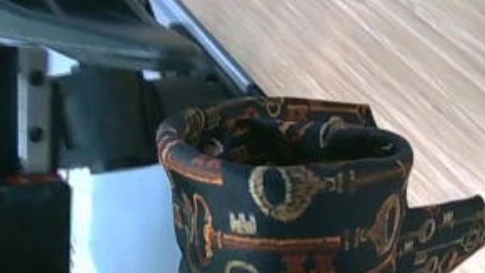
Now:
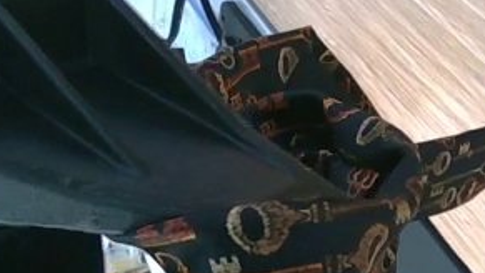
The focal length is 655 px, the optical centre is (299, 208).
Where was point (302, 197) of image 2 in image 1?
moved
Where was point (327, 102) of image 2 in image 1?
moved
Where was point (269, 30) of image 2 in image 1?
[218, 51]
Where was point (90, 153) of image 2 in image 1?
moved
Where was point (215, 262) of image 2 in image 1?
moved
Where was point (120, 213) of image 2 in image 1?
moved
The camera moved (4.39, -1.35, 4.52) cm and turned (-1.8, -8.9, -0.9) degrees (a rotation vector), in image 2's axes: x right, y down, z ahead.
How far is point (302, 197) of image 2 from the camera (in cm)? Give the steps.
Match in image 1: it moved, so can't triangulate
Depth ≈ 11.0 cm
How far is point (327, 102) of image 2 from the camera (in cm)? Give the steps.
Match in image 1: it moved, so can't triangulate
Depth ≈ 15.9 cm
